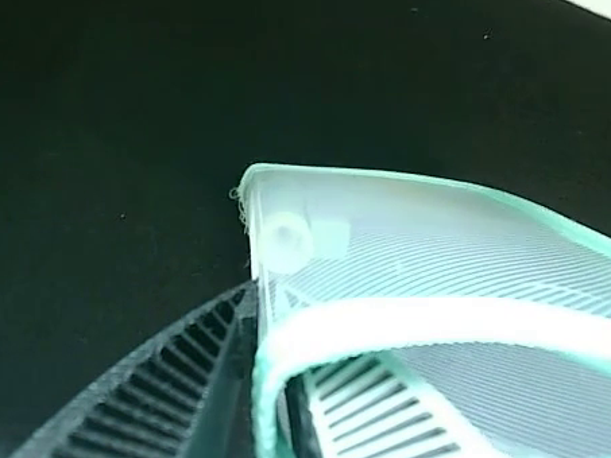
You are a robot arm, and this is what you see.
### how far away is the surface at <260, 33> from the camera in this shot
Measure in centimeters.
Approximately 29.9 centimeters.

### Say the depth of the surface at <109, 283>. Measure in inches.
Approximately 10.6 inches.

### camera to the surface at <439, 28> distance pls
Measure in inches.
Approximately 12.4 inches.

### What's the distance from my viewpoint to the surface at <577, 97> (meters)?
Approximately 0.319 meters.

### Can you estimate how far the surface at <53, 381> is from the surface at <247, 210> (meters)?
Approximately 0.108 meters.

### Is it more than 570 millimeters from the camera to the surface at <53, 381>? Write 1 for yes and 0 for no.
0

